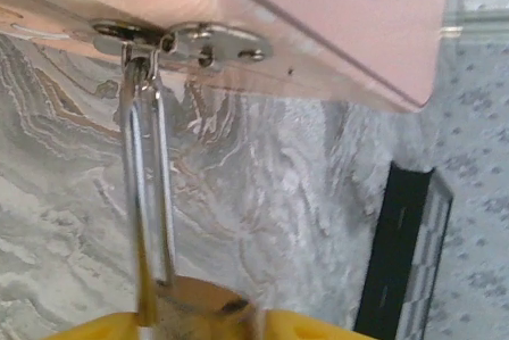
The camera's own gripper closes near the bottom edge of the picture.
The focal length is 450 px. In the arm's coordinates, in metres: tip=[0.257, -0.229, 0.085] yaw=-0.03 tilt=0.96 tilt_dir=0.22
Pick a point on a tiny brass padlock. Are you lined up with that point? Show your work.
Tiny brass padlock: at (206, 332)
Spot straight below the gripper: (199, 335)
Offset right in the image: about -0.002 m
Offset up in the image: about 0.004 m
Image right, in the arm's axes = (cos(yaw), sin(yaw)) = (cos(-0.03), sin(-0.03)) = (1.000, -0.030)
Image up, in the arm's axes = (-sin(yaw), cos(yaw)) = (0.030, 1.000)
Move = offset right * image right + offset up * image up = -0.002 * (1.000, -0.030) + 0.004 * (0.030, 1.000) = (-0.002, 0.004) m
Goal = tip + move = (0.257, -0.229) + (-0.002, 0.004) = (0.255, -0.225) m
Length of the move = sqrt((-0.002)^2 + 0.004^2) = 0.004 m
Lined up (within 0.02 m)? 0.004 < 0.02, so yes
